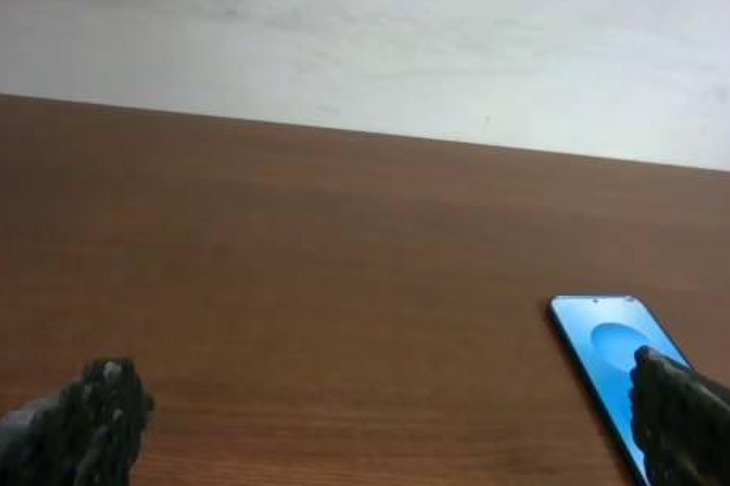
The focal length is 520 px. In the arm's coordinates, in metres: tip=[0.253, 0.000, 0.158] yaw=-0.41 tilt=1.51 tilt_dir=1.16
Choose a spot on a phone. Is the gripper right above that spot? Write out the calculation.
Phone: at (606, 325)
Going straight down, the gripper lands: below the image
Gap right in the image ≈ 0.170 m
Gap up in the image ≈ 0.207 m
Image right, in the arm's axes = (cos(yaw), sin(yaw)) = (cos(-0.41), sin(-0.41)) = (0.917, -0.399)
Image up, in the arm's axes = (-sin(yaw), cos(yaw)) = (0.399, 0.917)
Move = gap right × image right + gap up × image up = 0.170 × (0.917, -0.399) + 0.207 × (0.399, 0.917) = (0.238, 0.122) m
New position = tip + move = (0.253, 0.000) + (0.238, 0.122) = (0.491, 0.122) m
Length of the move = √(0.238² + 0.122²) = 0.267 m
Lined up (within 0.02 m)? 0.267 ≥ 0.02, so no
